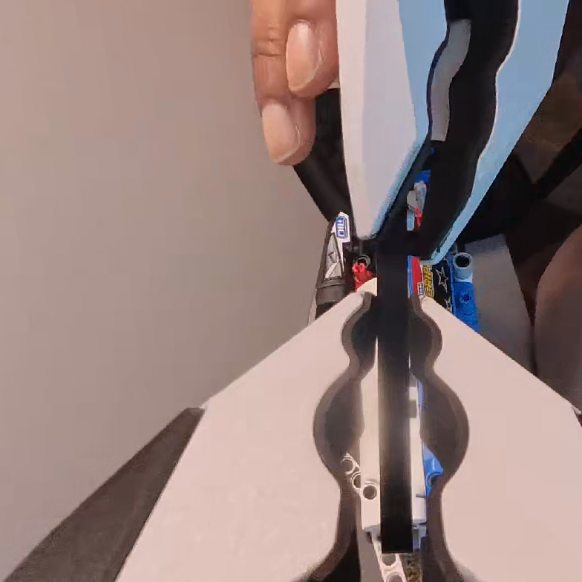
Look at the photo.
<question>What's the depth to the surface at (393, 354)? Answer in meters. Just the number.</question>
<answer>0.144</answer>
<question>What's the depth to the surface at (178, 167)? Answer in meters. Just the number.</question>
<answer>0.352</answer>
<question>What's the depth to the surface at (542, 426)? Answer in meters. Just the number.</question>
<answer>0.086</answer>
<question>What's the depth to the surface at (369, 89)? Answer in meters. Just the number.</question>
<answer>0.139</answer>
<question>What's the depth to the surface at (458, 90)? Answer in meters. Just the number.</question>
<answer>0.161</answer>
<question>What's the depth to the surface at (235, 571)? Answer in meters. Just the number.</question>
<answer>0.069</answer>
